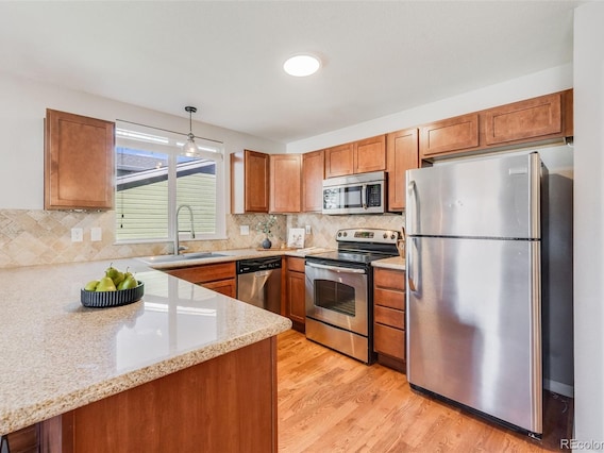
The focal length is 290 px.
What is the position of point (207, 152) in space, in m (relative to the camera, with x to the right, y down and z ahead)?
(-1.13, -0.88, 3.38)

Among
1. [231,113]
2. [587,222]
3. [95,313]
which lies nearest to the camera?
[95,313]

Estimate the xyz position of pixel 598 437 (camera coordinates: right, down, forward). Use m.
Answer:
(1.46, 1.05, 1.49)

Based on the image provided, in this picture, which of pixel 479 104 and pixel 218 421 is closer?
pixel 218 421

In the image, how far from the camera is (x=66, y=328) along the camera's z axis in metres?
0.88

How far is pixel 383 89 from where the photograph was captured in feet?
8.27

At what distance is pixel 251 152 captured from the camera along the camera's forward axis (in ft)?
11.4

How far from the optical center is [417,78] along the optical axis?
234 cm

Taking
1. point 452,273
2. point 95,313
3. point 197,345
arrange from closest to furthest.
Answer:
point 197,345
point 95,313
point 452,273

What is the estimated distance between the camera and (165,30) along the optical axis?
1677mm

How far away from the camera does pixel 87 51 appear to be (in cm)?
185

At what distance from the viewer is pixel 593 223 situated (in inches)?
59.9

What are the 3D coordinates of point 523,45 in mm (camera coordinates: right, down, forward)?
(1434, -1176, 1931)

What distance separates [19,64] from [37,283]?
1.66 m

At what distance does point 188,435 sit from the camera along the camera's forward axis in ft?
2.54

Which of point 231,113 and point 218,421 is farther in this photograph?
point 231,113

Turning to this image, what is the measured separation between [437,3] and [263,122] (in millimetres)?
2107

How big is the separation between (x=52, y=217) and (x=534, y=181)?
3.45 metres

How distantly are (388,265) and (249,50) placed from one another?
1.91 metres

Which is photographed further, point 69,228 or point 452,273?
point 69,228

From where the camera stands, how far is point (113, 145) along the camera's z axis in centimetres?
231

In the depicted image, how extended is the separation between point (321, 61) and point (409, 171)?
102 centimetres

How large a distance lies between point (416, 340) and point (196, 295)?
5.43 feet
